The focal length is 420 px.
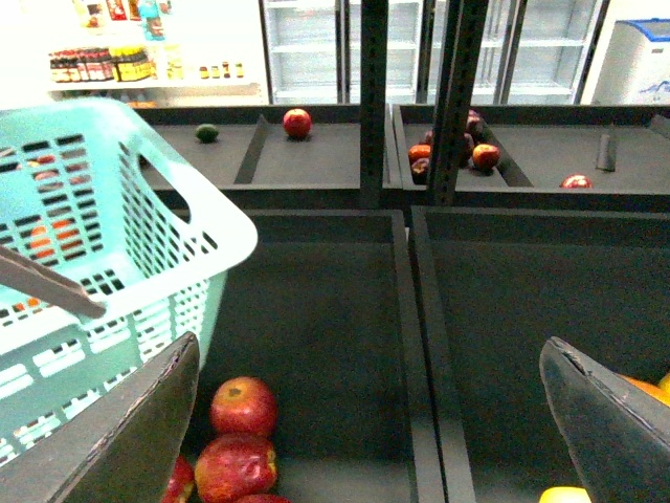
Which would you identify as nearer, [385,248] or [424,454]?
[424,454]

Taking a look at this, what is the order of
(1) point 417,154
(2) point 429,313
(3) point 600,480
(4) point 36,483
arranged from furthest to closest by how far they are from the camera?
(1) point 417,154 → (2) point 429,313 → (3) point 600,480 → (4) point 36,483

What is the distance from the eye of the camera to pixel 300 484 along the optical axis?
456 millimetres

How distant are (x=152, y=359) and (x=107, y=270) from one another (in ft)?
1.655

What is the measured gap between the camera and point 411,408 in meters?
0.496

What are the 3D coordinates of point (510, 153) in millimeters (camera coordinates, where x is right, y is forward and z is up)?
(519, 1231, 306)

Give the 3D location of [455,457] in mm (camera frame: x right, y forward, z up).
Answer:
(127, 438, -212)

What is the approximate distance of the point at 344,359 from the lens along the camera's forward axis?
0.614m

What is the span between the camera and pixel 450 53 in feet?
2.446

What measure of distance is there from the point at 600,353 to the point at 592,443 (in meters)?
0.635

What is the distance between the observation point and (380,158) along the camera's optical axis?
852 millimetres

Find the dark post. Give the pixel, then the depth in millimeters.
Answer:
(458,94), 763 millimeters

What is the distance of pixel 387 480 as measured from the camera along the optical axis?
1.514 feet

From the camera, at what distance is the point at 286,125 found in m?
1.383

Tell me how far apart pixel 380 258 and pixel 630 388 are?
2.498 ft

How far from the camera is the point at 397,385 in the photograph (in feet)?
1.879

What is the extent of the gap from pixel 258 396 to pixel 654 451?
48.5 cm
